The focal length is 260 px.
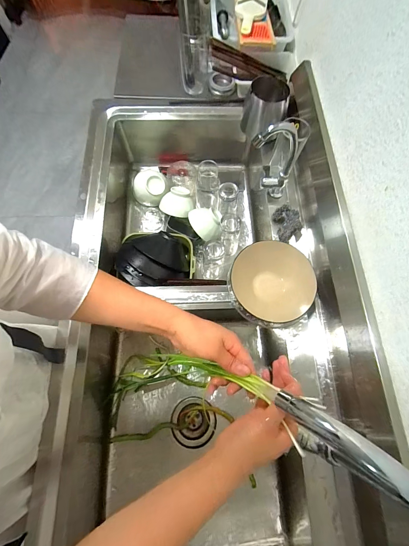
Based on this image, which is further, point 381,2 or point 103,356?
point 103,356

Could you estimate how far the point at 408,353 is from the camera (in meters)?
0.374

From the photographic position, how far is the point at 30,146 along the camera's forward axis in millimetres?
1572

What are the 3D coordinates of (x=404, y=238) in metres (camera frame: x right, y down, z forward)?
(0.298, -0.052, 0.379)

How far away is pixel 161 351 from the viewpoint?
27.91 inches

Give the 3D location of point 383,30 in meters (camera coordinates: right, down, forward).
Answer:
(0.290, -0.392, 0.407)

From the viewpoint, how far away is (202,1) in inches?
30.14

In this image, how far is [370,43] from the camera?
44.0 centimetres

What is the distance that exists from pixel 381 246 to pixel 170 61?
36.09 inches

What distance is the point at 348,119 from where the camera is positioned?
512 mm

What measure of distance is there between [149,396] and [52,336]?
29.4cm

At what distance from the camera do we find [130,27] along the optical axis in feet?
2.836

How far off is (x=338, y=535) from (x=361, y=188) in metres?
0.601

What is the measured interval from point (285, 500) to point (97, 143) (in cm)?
98.6

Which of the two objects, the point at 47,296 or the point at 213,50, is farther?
the point at 213,50

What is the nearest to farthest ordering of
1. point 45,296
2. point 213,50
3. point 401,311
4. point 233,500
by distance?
point 45,296
point 401,311
point 233,500
point 213,50

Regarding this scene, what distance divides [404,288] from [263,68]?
0.766 meters

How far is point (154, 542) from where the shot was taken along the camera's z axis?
0.851 ft

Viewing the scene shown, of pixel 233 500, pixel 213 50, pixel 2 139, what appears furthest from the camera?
pixel 2 139

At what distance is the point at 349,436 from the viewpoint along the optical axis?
0.221m

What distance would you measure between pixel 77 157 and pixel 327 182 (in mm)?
1419

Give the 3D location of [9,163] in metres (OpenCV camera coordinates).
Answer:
(-1.139, -0.643, 1.559)

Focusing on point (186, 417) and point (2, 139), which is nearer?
point (186, 417)
